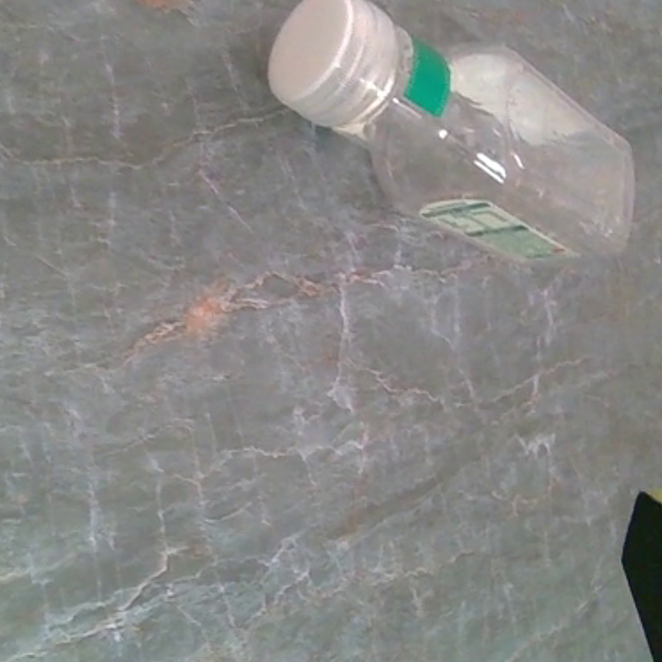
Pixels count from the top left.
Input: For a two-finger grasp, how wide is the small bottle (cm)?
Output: 6.5
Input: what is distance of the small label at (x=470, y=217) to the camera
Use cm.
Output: 26.4
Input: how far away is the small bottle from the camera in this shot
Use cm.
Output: 23.4
